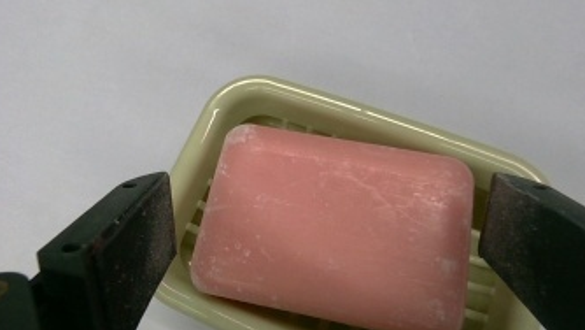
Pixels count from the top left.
Hey, could you tell me where the pink soap bar sits relative to the gripper camera? Give me x, y, z in inches, with the axes defined as x right, y down, z forward. 0.4, 0.6, 4.2
